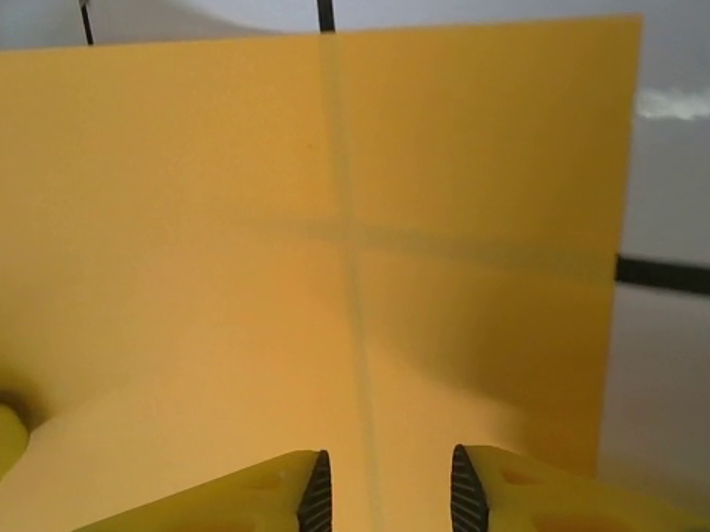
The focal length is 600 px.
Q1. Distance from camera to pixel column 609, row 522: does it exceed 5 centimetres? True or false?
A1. True

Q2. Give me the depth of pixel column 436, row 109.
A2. ~9.2 centimetres

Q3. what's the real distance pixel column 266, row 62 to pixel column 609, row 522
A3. ~9.7 centimetres

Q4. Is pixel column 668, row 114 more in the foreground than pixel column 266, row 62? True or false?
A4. True

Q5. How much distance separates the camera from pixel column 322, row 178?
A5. ~11.4 centimetres

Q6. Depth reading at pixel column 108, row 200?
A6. ~14.7 centimetres

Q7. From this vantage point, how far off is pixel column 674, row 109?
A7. ~6.8 centimetres

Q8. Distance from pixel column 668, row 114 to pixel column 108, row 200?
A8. ~12.4 centimetres

